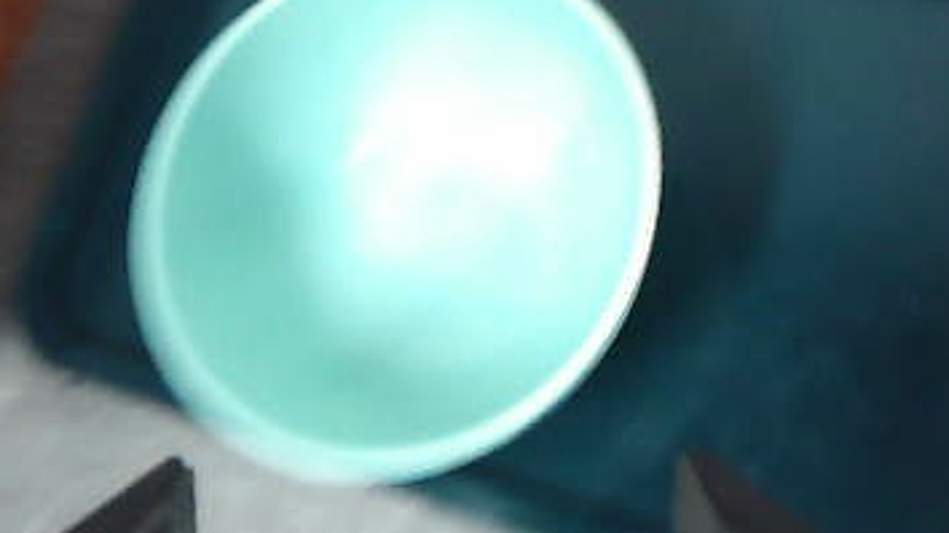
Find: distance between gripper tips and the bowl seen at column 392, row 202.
Approximately 20.1 centimetres
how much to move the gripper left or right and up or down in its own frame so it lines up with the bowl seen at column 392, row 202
1.0 centimetres left and 4.3 centimetres down
